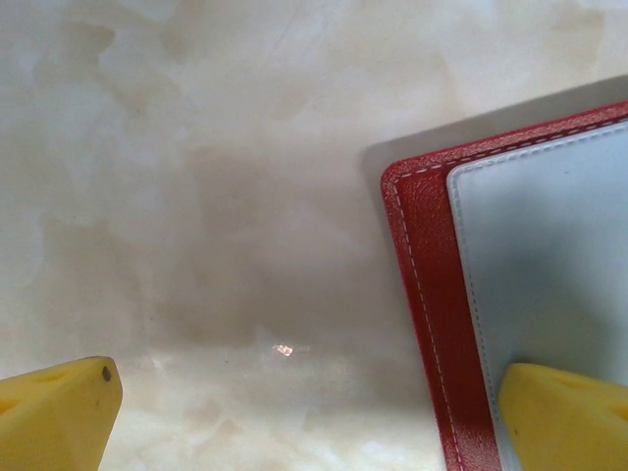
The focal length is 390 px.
How far is the spot at (477, 427) from where the picture was taken? Roughly is fine. Spell it out. -> Ninety-nine millimetres.
Please determine how far apart the spot at (229, 238) and the spot at (344, 308) are. Roughly is fine. Spell it out. -> Thirty-four millimetres.
In terms of depth, which comes first from the camera: the spot at (19, 242) or the spot at (604, 281)? -> The spot at (604, 281).
How far is the spot at (501, 143) away from the spot at (19, 242)? Roughly is fine. Spell it out. -> One hundred twenty-seven millimetres.
If I'm looking through this camera, how far away is the spot at (501, 143)? Roughly is fine. Spell it out. -> Eighty-four millimetres.
